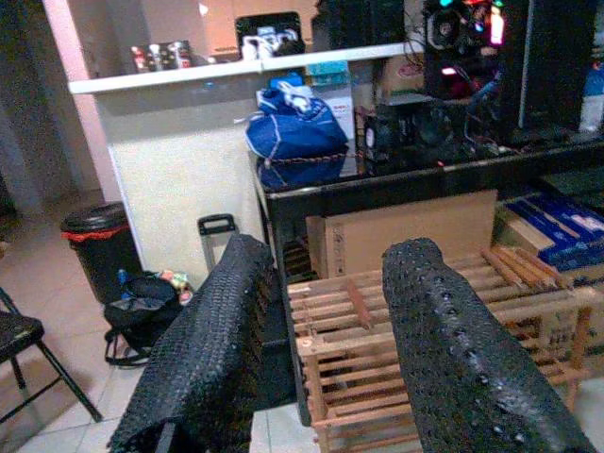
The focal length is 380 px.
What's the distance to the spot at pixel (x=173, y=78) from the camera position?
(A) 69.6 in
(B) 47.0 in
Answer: (B) 47.0 in
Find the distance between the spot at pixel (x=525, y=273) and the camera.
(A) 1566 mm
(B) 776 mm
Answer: (B) 776 mm
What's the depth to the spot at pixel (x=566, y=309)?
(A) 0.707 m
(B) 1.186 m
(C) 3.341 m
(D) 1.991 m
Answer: (A) 0.707 m
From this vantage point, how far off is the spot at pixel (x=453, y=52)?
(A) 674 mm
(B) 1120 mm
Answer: (B) 1120 mm
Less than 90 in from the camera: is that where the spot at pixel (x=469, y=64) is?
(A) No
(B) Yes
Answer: (B) Yes
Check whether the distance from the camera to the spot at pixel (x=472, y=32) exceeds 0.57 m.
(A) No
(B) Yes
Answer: (B) Yes
